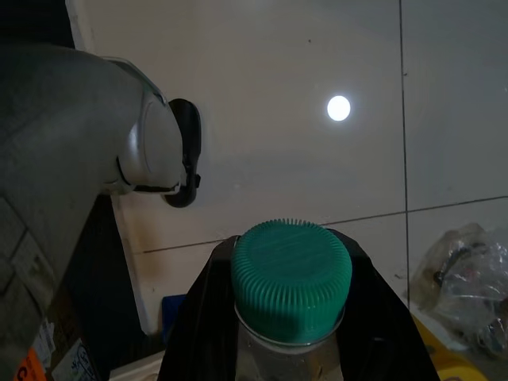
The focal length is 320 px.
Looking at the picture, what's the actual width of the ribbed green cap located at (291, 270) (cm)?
2.5 centimetres
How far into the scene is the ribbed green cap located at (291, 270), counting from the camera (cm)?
6.7 centimetres
